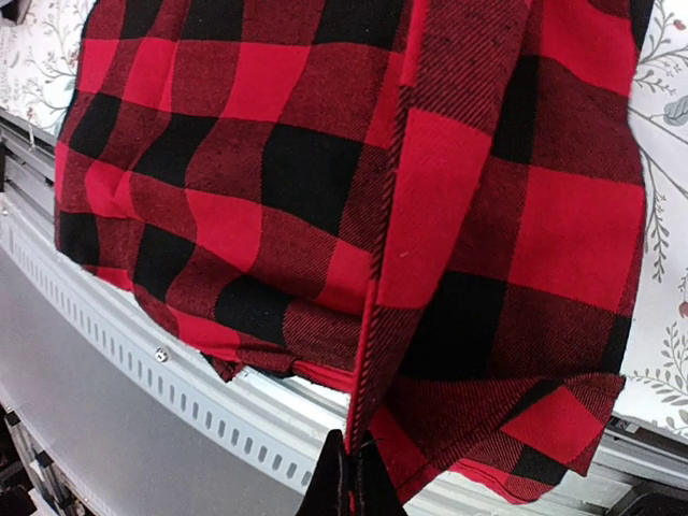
Query: Hey, which is nearer the camera, the spot at pixel (349, 312) or the spot at pixel (393, 67)?
Result: The spot at pixel (393, 67), it seems.
Query: Does the spot at pixel (131, 25) appear deeper in the image than the spot at pixel (506, 281)?
Result: Yes.
Query: The spot at pixel (475, 350) — depth?
Result: Around 5.2 inches.
Query: What is the distance between the camera and the spot at pixel (112, 159)?
Result: Roughly 6.8 inches from the viewpoint.
Query: Depth of the spot at pixel (102, 133) from the viewer?
Result: About 6.9 inches from the camera.
Query: how far away is the spot at pixel (506, 281) from the spot at pixel (112, 159)
Result: roughly 8.1 inches
